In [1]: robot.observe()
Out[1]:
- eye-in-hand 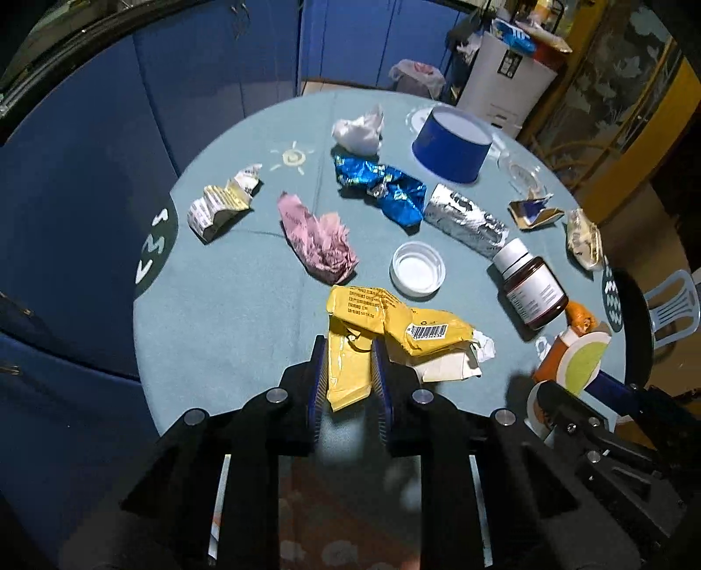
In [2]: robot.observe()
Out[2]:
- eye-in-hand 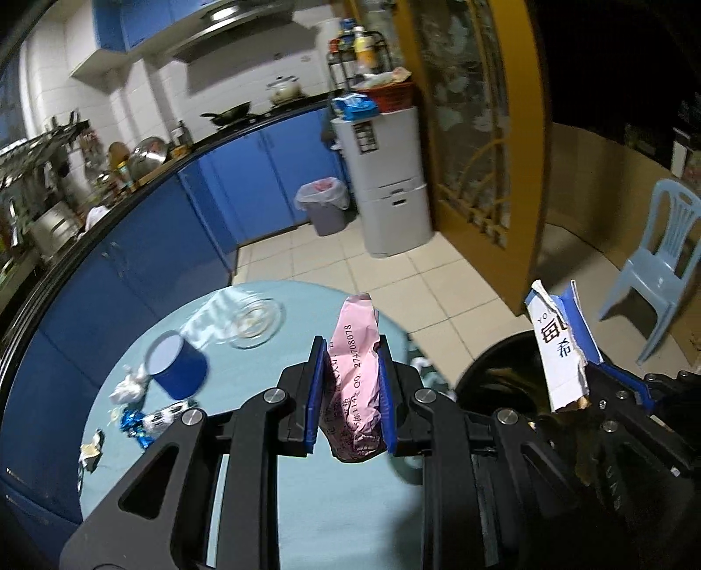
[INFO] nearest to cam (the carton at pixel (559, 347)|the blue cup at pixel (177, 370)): the carton
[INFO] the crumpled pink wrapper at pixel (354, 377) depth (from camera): 0.102 metres
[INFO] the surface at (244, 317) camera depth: 0.349 metres
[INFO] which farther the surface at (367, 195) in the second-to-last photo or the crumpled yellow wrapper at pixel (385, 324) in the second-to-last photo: the surface at (367, 195) in the second-to-last photo
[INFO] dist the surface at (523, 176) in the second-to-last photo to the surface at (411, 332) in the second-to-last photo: 0.314 metres
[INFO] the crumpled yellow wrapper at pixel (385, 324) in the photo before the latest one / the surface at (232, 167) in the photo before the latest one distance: 0.205 metres
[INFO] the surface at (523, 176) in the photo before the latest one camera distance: 0.287 metres
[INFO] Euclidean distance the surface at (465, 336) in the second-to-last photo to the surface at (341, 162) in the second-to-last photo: 0.175 metres
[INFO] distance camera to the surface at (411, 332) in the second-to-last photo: 0.114 metres
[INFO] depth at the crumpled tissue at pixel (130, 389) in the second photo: 0.252 metres
